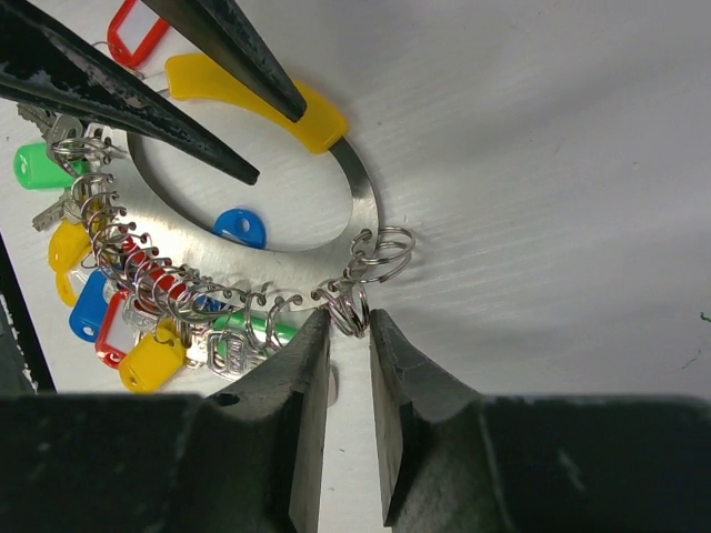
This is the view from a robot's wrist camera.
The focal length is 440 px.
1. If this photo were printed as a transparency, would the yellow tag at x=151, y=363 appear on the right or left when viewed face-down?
Right
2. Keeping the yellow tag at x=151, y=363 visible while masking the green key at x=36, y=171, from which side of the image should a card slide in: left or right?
Left
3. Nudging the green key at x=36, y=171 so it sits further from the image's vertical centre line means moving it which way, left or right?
Left
